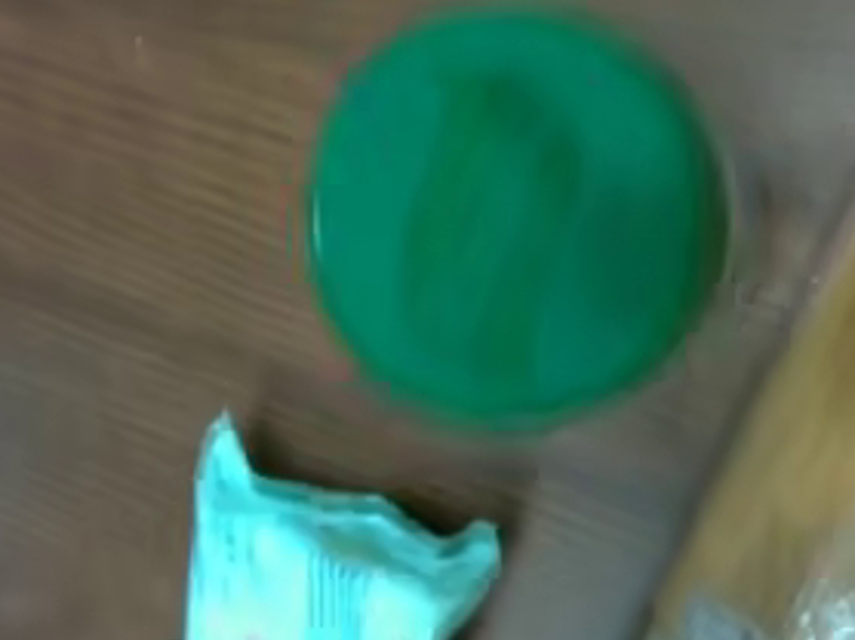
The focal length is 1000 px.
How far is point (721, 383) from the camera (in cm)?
23.0
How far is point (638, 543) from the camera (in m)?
0.238
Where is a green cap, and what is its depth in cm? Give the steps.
Pixel: (515, 201)
Opposite edges: (518, 4), (518, 426)
Size in the image = 426 - 4 = 422 px
Actual size ≈ 6.4 cm
Distance from the camera = focal length * actual size / size in the image = 1000 * 6.4 / 422 = 15.2 cm
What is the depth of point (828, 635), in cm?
19.3
